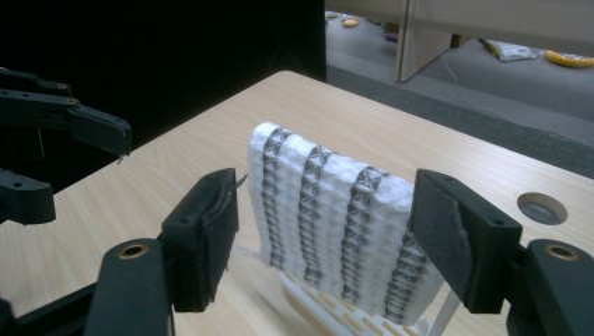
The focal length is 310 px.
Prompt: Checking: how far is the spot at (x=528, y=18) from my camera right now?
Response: About 118.3cm

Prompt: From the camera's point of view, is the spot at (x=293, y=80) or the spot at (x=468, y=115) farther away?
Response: The spot at (x=468, y=115)

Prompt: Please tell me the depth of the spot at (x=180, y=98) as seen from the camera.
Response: About 122.8cm

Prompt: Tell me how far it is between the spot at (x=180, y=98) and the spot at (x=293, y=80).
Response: About 74.4cm

